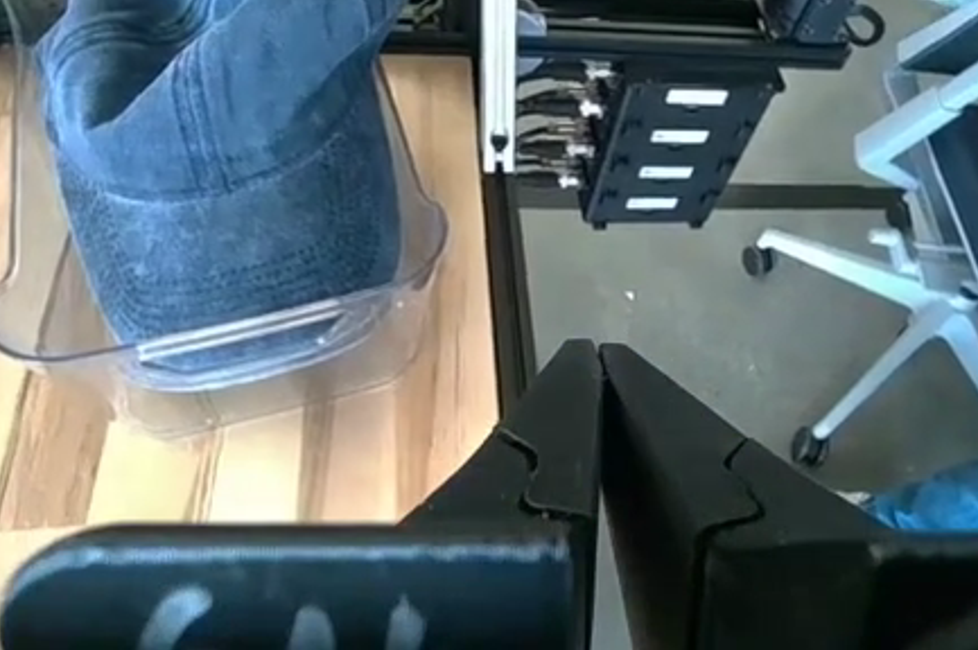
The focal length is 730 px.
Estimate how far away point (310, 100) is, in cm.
29.7
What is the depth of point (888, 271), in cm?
142.1
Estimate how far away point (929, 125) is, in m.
0.98
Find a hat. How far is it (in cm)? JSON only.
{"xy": [208, 48], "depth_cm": 27.5}
